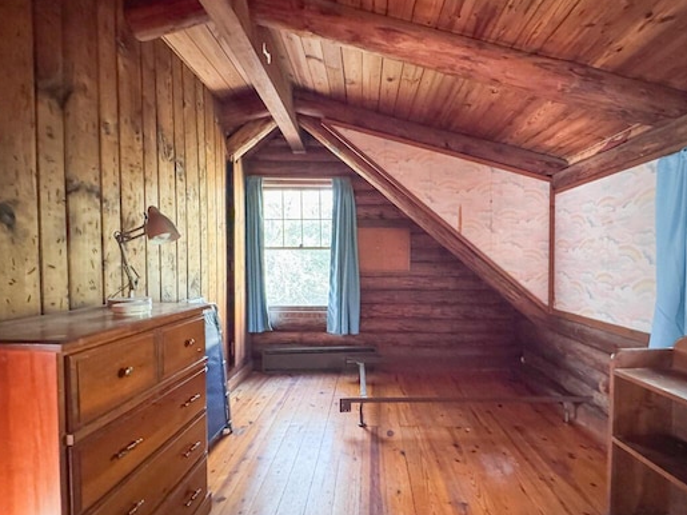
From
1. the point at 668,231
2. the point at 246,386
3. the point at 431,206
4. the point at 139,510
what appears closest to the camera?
the point at 139,510

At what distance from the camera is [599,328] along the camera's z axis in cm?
221

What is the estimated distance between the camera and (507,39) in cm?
162

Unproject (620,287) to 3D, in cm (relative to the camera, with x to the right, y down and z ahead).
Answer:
(176, 19, 201)

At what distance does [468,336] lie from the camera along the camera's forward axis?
3.87 meters

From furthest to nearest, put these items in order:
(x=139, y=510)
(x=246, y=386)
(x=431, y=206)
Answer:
(x=246, y=386), (x=431, y=206), (x=139, y=510)

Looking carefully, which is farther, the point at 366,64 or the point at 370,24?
the point at 366,64

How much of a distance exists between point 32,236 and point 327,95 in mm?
2196

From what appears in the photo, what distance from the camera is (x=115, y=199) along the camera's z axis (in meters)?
1.80

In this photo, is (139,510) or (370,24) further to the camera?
(370,24)

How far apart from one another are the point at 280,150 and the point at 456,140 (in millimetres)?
2037

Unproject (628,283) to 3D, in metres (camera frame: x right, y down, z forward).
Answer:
(1.76, 0.16, 1.94)

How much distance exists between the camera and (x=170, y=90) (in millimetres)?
2305

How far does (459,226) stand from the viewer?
109 inches

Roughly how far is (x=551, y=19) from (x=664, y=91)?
772 mm

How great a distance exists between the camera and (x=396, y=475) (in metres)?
1.85

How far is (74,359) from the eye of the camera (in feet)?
2.96

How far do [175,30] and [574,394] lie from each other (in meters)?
3.72

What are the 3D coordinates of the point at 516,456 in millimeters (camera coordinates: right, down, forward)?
(1095, 1256, 1995)

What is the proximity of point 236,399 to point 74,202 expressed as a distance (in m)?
2.17

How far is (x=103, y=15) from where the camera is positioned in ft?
5.71

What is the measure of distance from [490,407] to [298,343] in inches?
85.9

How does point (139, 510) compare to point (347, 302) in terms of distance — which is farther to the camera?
point (347, 302)
